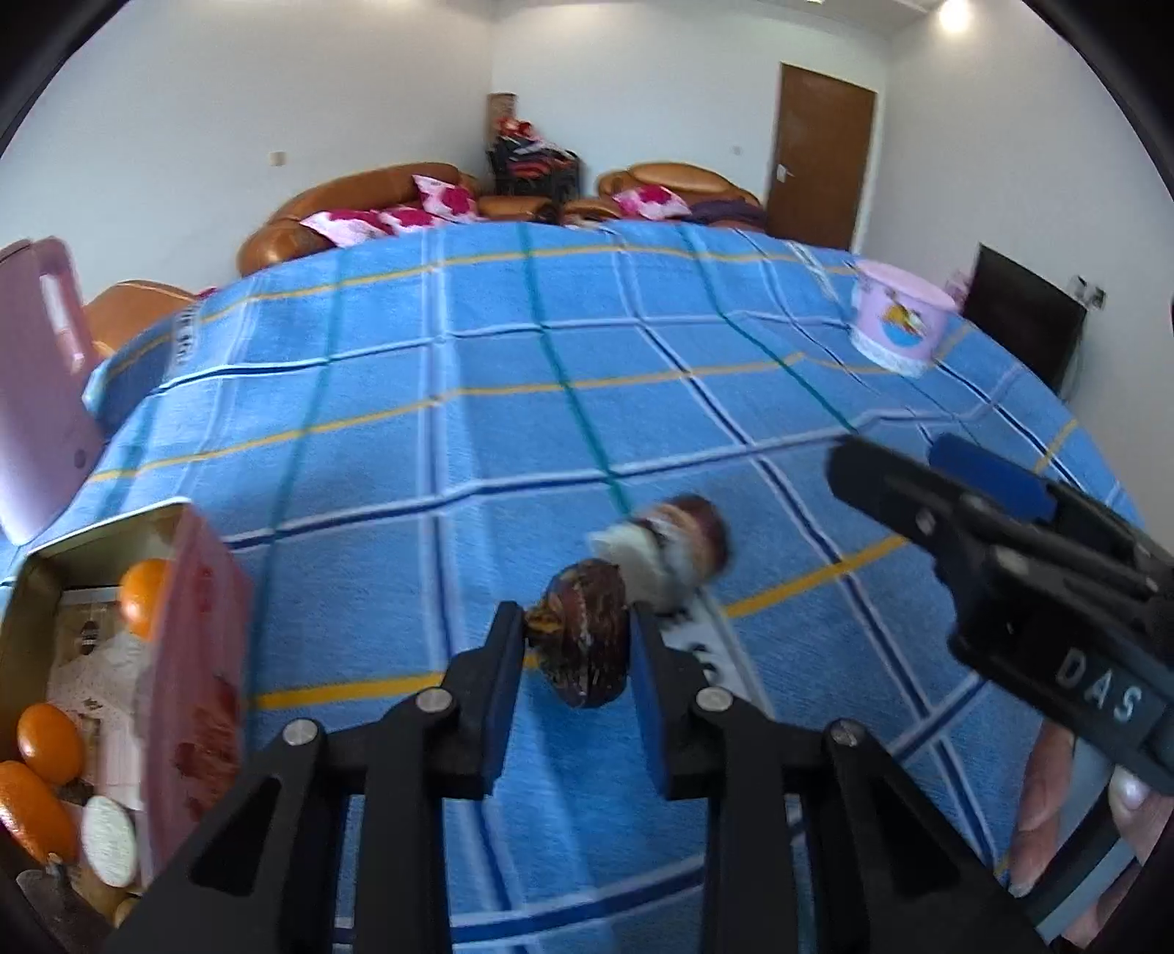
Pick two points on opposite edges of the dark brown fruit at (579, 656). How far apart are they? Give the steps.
True size ≈ 3.9 cm
Edge pixels: (572, 565), (584, 707)
Size in the image = sqrt((584 - 572)^2 + (707 - 565)^2) = 143 px
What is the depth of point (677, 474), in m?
0.201
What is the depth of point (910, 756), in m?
0.104
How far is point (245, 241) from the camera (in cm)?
158.3
